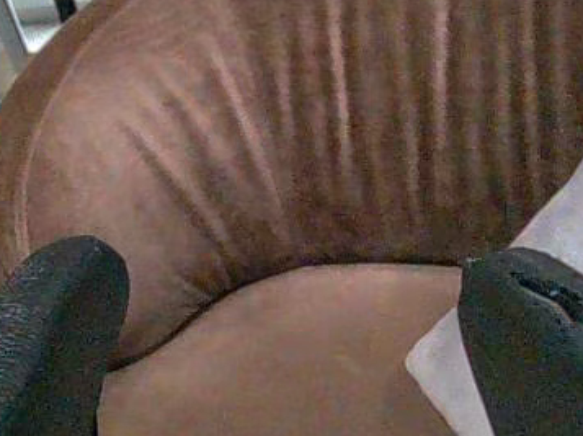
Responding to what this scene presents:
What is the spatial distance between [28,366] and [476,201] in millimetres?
639

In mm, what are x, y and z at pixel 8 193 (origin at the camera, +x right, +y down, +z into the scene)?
(-253, -22, 580)

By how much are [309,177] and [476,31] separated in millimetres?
211

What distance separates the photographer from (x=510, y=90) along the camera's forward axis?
628 mm

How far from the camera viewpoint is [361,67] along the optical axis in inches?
25.97

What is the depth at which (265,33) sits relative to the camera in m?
0.666

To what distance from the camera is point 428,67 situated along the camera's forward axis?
0.646 meters

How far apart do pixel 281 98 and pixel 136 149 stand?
15.5cm

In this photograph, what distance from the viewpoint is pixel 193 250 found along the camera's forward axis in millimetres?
687

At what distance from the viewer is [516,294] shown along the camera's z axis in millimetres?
85

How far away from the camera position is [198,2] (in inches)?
26.12

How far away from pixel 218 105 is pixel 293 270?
0.211m

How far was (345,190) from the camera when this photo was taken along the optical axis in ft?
2.297

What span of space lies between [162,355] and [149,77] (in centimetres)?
27.9

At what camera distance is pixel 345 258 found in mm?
752

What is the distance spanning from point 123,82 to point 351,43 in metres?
0.225

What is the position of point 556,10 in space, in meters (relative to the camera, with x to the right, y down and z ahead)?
(0.231, -0.182, 0.602)

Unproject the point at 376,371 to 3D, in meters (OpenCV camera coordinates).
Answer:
(0.076, 0.138, 0.601)

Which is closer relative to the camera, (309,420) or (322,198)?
(309,420)
